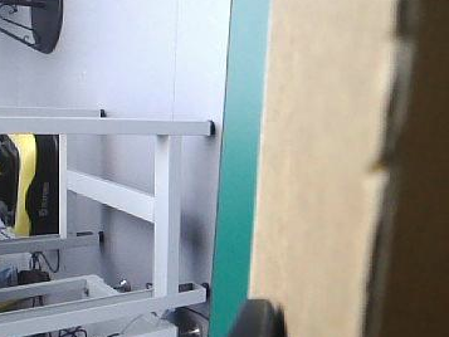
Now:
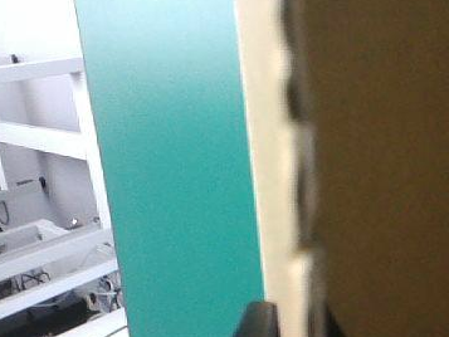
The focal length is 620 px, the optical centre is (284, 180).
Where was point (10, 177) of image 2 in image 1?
[71, 227]
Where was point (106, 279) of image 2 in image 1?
out of view
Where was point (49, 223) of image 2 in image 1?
[99, 279]
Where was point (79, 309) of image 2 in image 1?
out of view
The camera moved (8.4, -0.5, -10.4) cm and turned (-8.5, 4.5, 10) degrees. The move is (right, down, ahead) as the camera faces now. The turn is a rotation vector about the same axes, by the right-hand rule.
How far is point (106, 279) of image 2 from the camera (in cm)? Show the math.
Same point in image 1: out of view, so can't triangulate
Estimated depth ≈ 221.5 cm
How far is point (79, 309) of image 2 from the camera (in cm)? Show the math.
Same point in image 1: out of view, so can't triangulate
Estimated depth ≈ 226.9 cm
